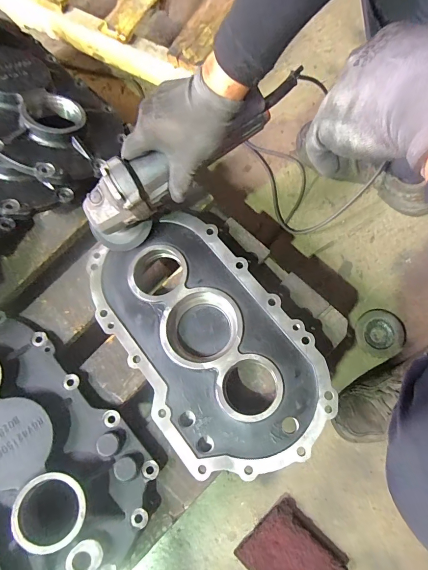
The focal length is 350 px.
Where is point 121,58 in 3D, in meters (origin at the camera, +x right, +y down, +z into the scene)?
(-0.185, -0.461, 0.779)

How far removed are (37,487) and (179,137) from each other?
44.3 centimetres

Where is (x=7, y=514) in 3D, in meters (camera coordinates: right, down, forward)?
(-0.251, 0.284, 0.415)

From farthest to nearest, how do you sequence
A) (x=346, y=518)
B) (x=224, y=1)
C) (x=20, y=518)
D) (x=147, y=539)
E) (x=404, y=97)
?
(x=224, y=1)
(x=346, y=518)
(x=147, y=539)
(x=20, y=518)
(x=404, y=97)

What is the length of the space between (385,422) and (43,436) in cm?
50.8

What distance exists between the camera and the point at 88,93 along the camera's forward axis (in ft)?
2.080

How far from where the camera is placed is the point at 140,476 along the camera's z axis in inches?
17.57

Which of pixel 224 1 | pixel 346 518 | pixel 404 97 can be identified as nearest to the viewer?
pixel 404 97

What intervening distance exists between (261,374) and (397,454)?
0.952ft

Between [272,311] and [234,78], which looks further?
[272,311]

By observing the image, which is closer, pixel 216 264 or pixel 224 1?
pixel 216 264

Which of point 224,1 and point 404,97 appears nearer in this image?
point 404,97

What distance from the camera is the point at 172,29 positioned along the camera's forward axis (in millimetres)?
868

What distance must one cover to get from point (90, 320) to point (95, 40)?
0.600 m

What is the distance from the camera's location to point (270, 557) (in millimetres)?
509

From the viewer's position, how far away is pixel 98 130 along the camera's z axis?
0.576 meters

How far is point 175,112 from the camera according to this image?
15.03 inches

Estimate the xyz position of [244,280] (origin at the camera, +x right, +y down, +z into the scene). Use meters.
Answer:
(0.045, -0.004, 0.488)

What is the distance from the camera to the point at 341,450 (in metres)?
0.572

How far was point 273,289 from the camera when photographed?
0.524 metres

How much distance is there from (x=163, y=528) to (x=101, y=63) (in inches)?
36.41

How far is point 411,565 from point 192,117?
0.722 meters

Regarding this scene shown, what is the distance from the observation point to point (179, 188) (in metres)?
0.443
